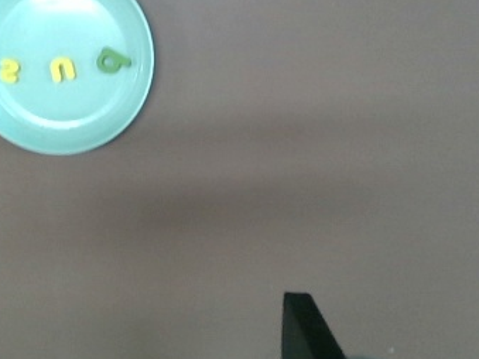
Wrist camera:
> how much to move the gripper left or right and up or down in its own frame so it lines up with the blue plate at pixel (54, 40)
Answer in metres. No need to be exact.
Left: 0.10 m; up: 0.08 m.
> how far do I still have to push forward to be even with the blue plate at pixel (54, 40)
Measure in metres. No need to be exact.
0.42 m.
